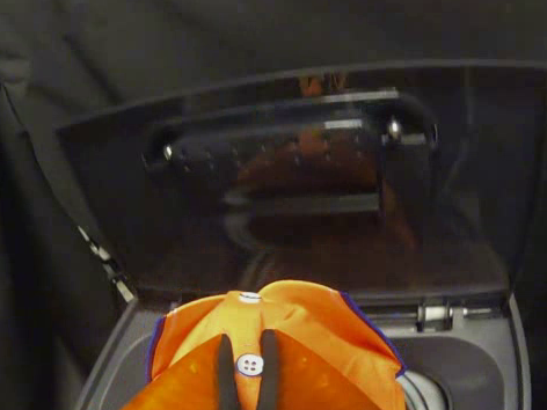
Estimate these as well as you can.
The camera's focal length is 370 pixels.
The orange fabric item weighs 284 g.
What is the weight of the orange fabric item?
The orange fabric item weighs 284 g.

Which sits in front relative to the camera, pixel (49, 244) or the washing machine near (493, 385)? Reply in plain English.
The washing machine near (493, 385) is nearer.

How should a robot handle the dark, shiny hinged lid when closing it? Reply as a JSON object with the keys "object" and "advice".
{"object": "dark hinged lid", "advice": "Make sure nothing is in the way, then lower it slowly without forcing the hinges."}

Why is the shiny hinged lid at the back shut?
It isn't shut; it's open.

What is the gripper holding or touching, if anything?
The gripper's fingers appear to be at an orange piece of fabric with dark blue edging.

